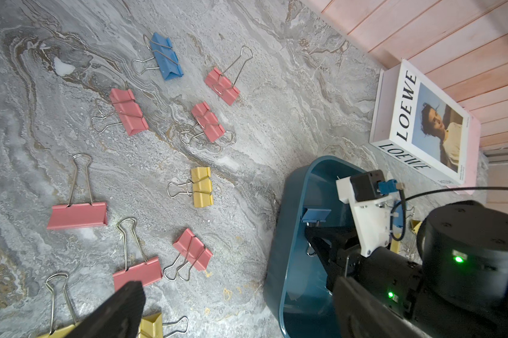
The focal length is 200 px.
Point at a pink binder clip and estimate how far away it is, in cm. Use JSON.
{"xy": [86, 214], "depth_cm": 22.5}
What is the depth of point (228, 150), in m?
0.304
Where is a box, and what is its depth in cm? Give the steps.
Position in the image: (420, 129)
Edges: (401, 162), (443, 92)
Apparent size = √((443 − 401)² + (162 − 92)²) = 82 px
True size ≈ 18.0 cm
Depth = focal length × true size / apparent size = 200 × 18.0 / 82 = 43.9 cm
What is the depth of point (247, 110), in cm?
32.1
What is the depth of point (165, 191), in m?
0.268
